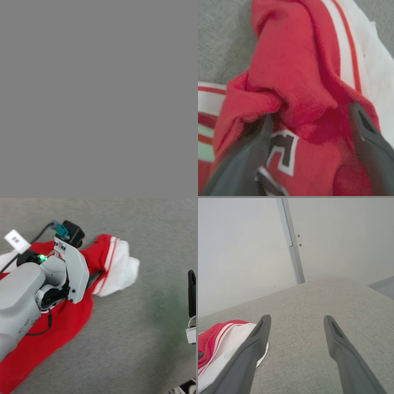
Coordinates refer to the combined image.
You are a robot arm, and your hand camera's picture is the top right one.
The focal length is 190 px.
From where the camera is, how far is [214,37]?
0.465 feet

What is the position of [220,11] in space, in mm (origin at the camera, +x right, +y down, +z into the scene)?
(-61, -69, 149)

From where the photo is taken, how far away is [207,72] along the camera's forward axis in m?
0.133

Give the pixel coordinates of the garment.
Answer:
(299, 60)

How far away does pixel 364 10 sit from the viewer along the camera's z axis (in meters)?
0.197

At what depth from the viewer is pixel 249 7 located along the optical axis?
0.515 ft

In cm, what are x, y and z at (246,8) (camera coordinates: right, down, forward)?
(-4.2, -7.6, 15.6)

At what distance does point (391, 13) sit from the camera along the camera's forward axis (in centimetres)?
21.3

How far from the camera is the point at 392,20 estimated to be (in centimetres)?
21.0

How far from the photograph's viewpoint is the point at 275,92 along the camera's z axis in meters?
0.099

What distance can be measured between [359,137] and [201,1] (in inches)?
6.10

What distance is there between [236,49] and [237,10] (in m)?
0.038

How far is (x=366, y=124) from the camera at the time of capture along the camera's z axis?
88mm
